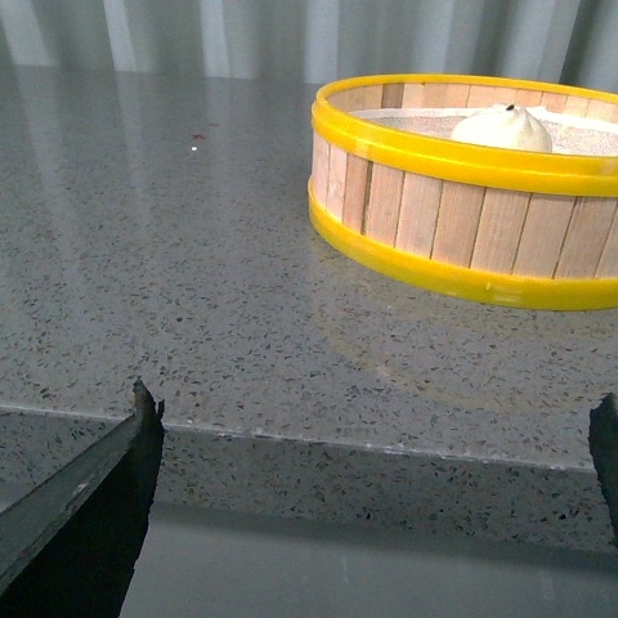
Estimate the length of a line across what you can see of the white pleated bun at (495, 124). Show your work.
Real size ≈ 4.6 cm
Edge pixels: (460, 121), (546, 130)
Size in the image = √((546 - 460)² + (130 - 121)²) = 86 px
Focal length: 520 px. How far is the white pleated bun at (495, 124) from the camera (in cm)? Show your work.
Depth = focal length · real size / size in the image = 520 · 4.6 / 86 = 27.8 cm
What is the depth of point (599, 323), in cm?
22.2
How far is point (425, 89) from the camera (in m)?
0.372
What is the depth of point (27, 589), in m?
0.061
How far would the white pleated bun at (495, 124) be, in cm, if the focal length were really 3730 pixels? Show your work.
Depth = focal length · real size / size in the image = 3730 · 4.6 / 86 = 199.5 cm
